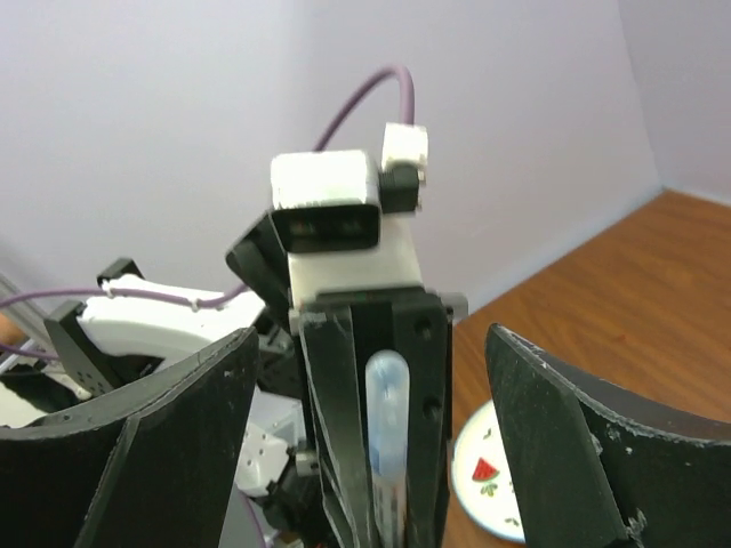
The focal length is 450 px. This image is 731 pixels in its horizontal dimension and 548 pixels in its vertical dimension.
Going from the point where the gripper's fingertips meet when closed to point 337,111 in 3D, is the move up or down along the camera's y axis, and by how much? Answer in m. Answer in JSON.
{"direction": "up", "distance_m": 0.275}

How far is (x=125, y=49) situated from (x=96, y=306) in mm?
389

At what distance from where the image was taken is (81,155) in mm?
629

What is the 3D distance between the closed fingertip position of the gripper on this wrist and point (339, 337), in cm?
3.4

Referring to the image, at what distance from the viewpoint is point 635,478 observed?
63 mm

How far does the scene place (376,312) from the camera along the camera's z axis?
7.42 inches

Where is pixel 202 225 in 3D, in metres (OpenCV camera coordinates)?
(-0.271, -0.088, 0.705)

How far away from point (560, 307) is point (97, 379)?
64.8 cm

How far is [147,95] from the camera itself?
61.5 centimetres

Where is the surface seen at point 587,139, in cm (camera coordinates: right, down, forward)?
(37.3, -24.7, 78.0)

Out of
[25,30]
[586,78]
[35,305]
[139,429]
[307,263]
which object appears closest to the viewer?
[139,429]

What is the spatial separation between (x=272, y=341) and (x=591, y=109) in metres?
0.708

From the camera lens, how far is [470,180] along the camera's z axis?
2.525ft

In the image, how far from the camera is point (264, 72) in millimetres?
634

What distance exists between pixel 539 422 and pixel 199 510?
78mm

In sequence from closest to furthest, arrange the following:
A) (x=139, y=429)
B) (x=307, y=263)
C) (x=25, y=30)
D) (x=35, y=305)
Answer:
(x=139, y=429) < (x=307, y=263) < (x=25, y=30) < (x=35, y=305)

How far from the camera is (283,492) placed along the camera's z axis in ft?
1.735

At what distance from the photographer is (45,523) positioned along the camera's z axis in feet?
0.190

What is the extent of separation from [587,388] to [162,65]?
27.10 inches

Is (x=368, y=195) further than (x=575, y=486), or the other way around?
(x=368, y=195)

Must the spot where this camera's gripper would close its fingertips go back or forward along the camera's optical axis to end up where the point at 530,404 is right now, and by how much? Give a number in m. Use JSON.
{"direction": "back", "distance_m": 0.044}

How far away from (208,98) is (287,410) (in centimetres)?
57.8

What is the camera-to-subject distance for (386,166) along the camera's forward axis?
0.179 m

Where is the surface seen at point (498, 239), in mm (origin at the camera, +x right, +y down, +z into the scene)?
(228, -77, 827)

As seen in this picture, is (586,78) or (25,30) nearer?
(25,30)

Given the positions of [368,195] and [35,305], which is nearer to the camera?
[368,195]

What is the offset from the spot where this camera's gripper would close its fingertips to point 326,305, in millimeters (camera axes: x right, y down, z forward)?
(-19, -8, 36)
